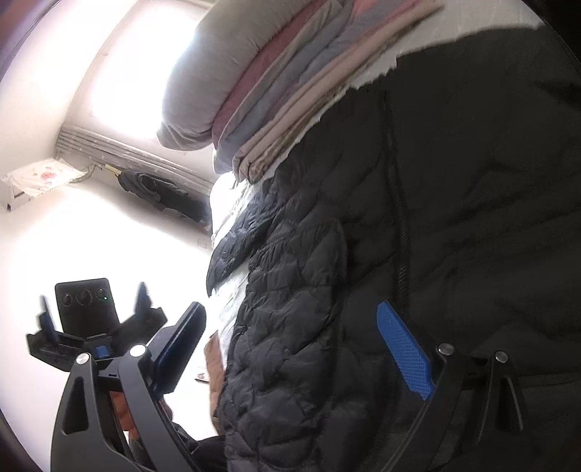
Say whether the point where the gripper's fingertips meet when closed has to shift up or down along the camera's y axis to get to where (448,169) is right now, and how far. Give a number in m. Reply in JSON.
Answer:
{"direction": "up", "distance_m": 0.099}

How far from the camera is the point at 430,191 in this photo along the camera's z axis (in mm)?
156

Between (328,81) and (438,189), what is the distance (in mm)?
433

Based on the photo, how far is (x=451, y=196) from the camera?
0.136 metres

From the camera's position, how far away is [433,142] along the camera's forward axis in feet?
0.542

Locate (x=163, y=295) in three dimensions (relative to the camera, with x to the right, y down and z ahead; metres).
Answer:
(-0.861, 0.343, 1.315)

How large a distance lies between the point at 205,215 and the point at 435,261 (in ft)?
6.852

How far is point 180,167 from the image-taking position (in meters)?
1.882

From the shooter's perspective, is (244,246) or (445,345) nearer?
(445,345)

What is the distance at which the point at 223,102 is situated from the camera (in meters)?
0.501

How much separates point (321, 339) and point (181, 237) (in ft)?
6.349

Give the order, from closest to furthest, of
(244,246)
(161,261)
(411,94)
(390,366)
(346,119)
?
(390,366), (411,94), (346,119), (244,246), (161,261)

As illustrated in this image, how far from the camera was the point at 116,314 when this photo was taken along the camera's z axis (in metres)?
0.225

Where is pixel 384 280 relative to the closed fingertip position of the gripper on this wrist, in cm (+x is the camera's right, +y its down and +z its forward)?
(7.4, -0.8, 3.8)

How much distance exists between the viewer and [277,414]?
0.166 metres

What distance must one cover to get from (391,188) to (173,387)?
0.717 feet

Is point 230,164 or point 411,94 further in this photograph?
point 230,164

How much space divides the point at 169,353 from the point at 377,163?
24.4 cm

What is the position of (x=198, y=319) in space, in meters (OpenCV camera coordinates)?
(-0.042, 0.034, 0.093)

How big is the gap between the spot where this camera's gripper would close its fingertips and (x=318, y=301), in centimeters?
7.9

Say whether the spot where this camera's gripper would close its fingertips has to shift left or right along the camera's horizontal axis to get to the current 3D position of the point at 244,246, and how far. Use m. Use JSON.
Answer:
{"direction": "left", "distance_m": 0.091}

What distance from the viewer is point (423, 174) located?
0.542ft

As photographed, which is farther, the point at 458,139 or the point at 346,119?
the point at 346,119

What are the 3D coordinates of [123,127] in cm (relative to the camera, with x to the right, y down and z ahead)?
(-164.0, -114.8, 151.8)

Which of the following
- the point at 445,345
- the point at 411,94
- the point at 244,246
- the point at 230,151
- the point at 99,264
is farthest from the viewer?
the point at 99,264

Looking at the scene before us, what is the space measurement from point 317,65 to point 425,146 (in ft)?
1.404

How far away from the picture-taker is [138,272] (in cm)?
129.1
